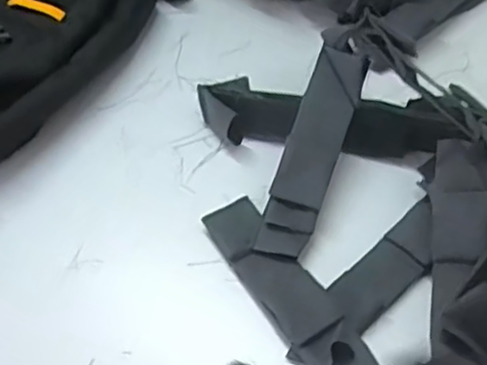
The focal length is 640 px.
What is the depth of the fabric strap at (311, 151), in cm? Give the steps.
Opposite edges: (346, 52), (276, 255)
True span: about 18.4 cm
Span in pixels = sqrt((346 - 276)^2 + (255 - 52)^2) = 215 px
Depth = focal length * true span / span in pixels = 640 * 18.4 / 215 = 54.8 cm
